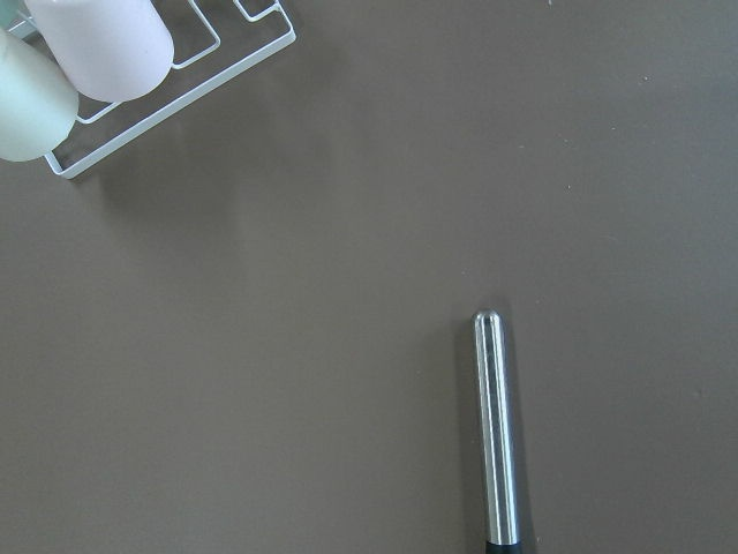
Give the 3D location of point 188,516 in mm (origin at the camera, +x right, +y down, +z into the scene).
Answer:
(-146, 190, 432)

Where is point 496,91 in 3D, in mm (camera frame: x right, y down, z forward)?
(104, -154, 439)

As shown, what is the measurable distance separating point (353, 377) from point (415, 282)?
0.302 ft

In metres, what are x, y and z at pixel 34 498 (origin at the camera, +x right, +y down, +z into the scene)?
(-0.276, 0.179, 0.439)

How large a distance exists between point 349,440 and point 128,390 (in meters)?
0.186

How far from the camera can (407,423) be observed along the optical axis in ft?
1.401

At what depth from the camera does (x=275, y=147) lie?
44.5cm

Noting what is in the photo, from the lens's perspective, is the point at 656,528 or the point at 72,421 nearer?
the point at 656,528

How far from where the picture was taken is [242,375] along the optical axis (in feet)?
1.429

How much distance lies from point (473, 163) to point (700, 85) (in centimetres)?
19.3

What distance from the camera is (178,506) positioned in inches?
17.03

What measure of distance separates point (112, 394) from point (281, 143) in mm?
249

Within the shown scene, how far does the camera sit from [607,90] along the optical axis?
0.434 metres

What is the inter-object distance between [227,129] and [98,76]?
0.119 meters

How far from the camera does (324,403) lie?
431 mm

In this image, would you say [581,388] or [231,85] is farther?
[231,85]

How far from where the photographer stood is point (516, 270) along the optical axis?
0.430 metres

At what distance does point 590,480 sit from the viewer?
0.418 m

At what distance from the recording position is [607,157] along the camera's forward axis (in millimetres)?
431

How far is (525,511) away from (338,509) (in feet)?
0.481
